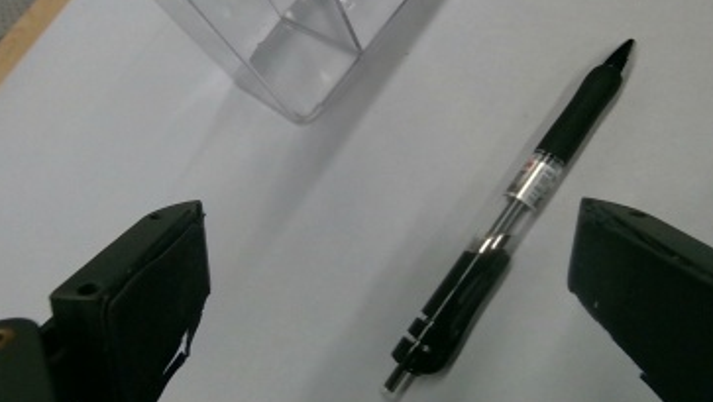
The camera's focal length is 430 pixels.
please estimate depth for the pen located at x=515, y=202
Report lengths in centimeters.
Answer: I'd estimate 14.5 centimeters.
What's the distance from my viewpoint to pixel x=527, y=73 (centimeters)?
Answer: Around 16.9 centimeters.
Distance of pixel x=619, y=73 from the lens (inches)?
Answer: It's about 5.8 inches away.
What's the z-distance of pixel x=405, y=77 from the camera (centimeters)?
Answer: That's 18.6 centimeters.
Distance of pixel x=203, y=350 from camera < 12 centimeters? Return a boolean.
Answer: false
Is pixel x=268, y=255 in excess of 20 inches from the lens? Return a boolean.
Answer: false
